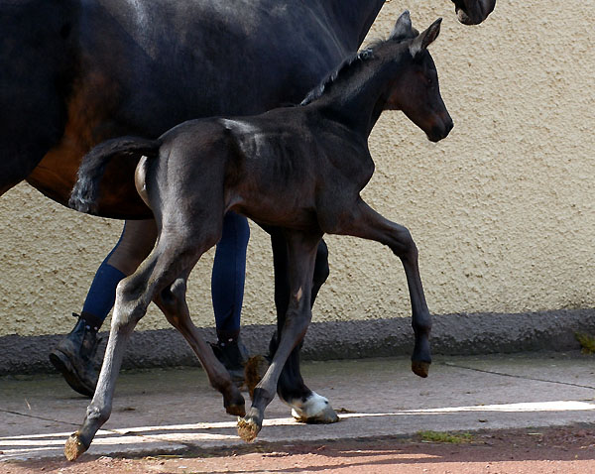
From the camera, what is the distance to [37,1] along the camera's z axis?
7.12m

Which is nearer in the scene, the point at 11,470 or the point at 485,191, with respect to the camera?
the point at 11,470

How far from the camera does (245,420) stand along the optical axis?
6848 millimetres

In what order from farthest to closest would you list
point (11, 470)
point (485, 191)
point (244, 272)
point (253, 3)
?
point (485, 191)
point (244, 272)
point (253, 3)
point (11, 470)

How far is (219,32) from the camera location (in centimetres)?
787

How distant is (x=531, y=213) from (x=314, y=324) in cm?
164

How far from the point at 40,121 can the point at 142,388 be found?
10.9 ft

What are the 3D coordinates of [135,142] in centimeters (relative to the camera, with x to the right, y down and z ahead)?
(-55, -32, 682)

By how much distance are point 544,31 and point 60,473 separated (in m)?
6.47

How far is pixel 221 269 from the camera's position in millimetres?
9969

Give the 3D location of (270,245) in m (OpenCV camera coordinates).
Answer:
(-0.15, 0.05, 11.47)

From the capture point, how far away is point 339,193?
7414 mm

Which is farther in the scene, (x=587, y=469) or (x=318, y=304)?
(x=318, y=304)

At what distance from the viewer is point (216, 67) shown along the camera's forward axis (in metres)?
7.80

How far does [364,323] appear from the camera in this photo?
11.9 metres

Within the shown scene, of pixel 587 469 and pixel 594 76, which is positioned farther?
pixel 594 76

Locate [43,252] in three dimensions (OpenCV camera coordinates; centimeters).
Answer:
(-135, 8, 1077)

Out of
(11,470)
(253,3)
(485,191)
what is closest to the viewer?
(11,470)

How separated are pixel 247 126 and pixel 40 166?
3.33ft

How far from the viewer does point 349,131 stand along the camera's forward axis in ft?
25.1

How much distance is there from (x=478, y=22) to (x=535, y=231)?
2.82 meters

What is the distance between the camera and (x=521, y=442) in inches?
302

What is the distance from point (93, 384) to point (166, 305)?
2.08 metres
